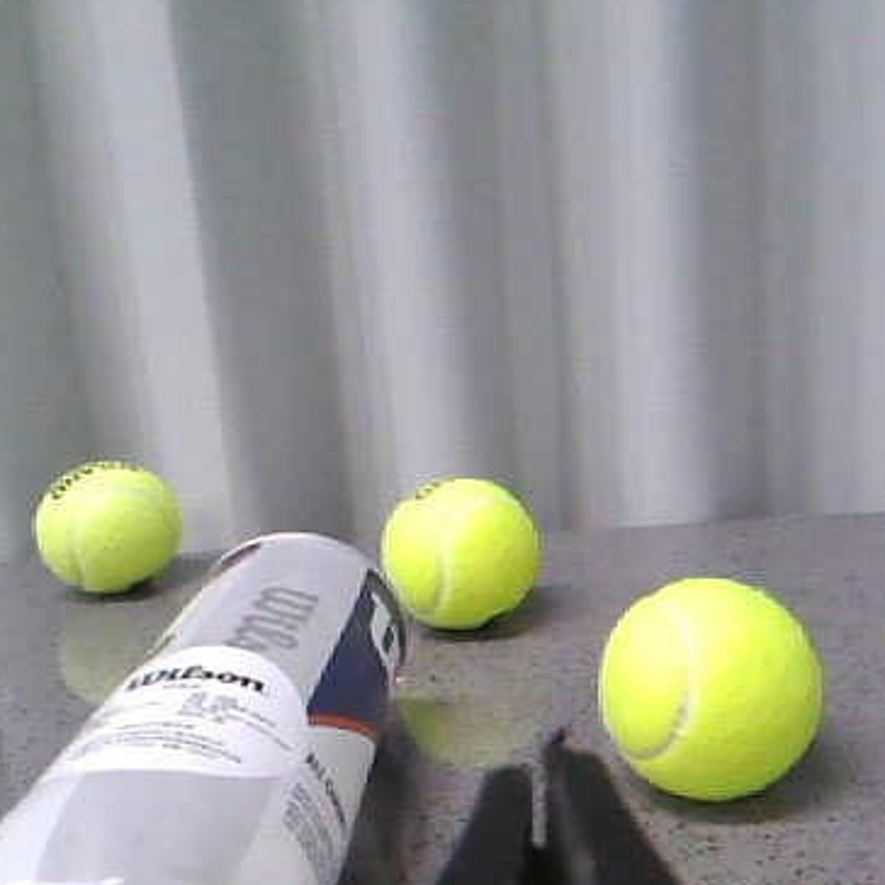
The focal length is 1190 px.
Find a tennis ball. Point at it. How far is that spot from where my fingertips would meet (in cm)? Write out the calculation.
Where the fingertips would meet: at (555, 849), depth ≈ 11.7 cm
Tennis ball: at (713, 677), depth ≈ 34.1 cm
Forward = object depth - fingertip depth = 34.1 - 11.7 = 22.4 cm
Right of the fingertips ≈ 5.1 cm
Down from the fingertips ≈ 1.2 cm
Total distance = sqrt(forward^2 + right^2 + down^2) = sqrt(22.4^2 + 5.1^2 + 1.2^2) = 23.0 cm
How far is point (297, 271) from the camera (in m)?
0.666
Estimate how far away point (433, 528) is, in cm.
49.8
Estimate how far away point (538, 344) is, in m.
0.673
